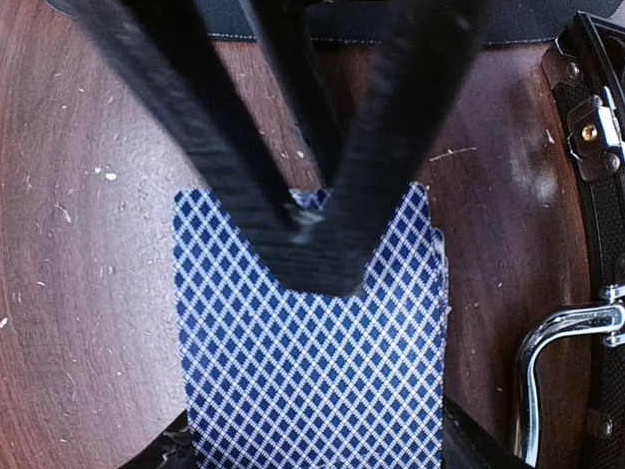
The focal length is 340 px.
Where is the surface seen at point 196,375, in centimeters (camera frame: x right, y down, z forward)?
(-2.6, 3.2, 7.0)

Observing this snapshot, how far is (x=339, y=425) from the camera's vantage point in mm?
70

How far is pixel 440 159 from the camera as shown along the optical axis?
0.10 m

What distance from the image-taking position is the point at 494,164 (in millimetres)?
102

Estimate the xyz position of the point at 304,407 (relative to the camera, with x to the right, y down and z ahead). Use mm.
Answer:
(-2, 39, 71)

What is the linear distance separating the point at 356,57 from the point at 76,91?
0.372 feet

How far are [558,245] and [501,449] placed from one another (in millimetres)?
75

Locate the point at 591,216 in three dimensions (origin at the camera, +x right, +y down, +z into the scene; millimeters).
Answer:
(100, -6, 93)

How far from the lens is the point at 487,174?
101mm

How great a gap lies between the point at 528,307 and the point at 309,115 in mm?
93

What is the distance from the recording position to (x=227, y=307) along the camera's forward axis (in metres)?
0.07

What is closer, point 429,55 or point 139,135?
point 429,55

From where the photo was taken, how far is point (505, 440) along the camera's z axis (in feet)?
0.30

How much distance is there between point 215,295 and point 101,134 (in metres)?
0.08

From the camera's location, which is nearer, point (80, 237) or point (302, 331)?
point (302, 331)

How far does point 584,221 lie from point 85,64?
210 mm

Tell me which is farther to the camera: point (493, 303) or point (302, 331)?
point (493, 303)

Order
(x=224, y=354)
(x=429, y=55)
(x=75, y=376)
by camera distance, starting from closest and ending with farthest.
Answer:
(x=429, y=55) < (x=224, y=354) < (x=75, y=376)

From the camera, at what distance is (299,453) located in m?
0.07

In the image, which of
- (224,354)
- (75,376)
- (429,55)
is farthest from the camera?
(75,376)

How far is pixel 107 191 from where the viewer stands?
0.340 feet

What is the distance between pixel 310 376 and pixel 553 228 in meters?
0.10

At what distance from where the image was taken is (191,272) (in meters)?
0.07
